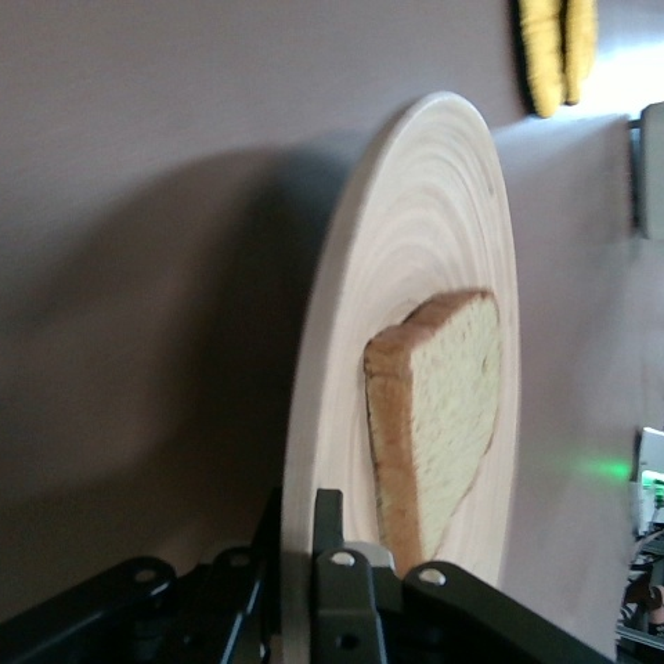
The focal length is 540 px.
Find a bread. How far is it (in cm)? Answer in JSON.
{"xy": [444, 403], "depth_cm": 24.2}
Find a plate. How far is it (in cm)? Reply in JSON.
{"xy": [417, 249], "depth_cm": 23.7}
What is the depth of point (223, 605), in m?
0.098
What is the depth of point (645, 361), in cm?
118.4
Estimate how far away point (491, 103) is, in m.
0.424
